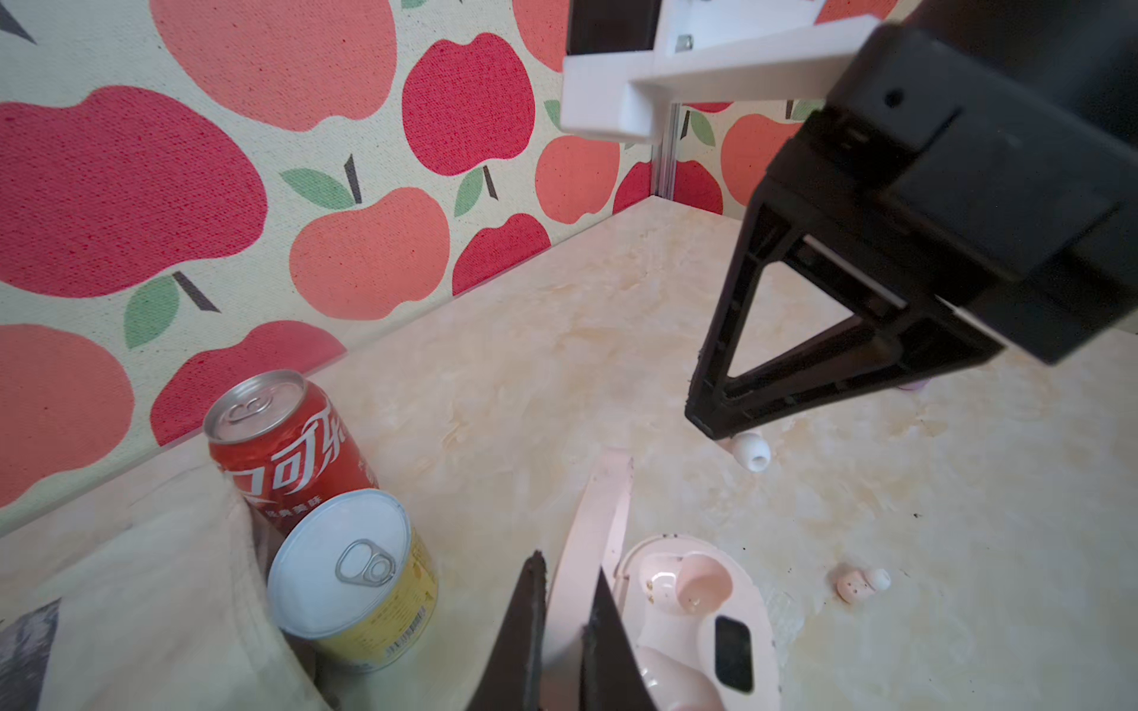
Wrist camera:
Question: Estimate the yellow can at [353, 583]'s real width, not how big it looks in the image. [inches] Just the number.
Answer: 3.7

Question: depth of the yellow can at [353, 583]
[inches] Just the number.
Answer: 8.3

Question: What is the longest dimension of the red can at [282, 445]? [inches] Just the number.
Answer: 3.3

